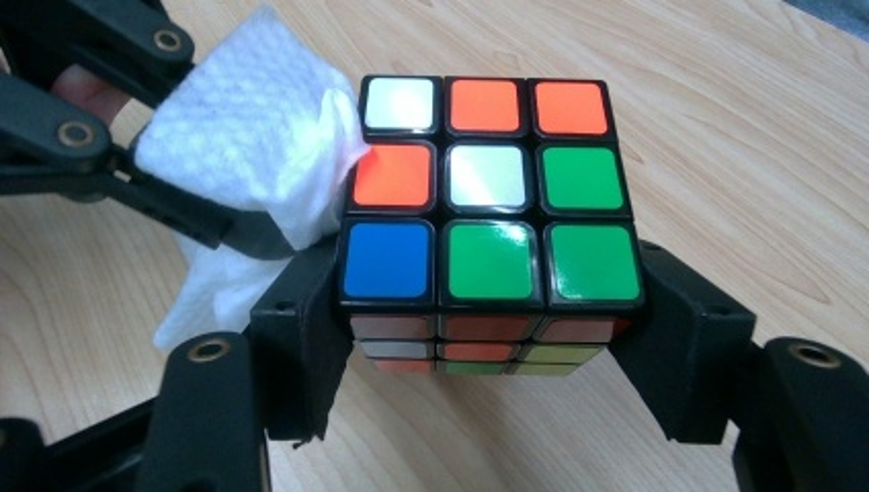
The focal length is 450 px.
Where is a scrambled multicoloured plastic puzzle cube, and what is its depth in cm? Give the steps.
Position in the image: (490, 281)
Endpoints: (343, 225), (632, 225)
Size in pixels = 632 − 343 = 289 px
Physical size ≈ 4.8 cm
Distance = focal length × physical size / size in pixels = 450 × 4.8 / 289 = 7.5 cm
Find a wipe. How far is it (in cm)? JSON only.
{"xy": [251, 140], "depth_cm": 7.9}
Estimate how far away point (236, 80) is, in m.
0.083
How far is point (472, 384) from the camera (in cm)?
17.0
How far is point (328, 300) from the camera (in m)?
0.072
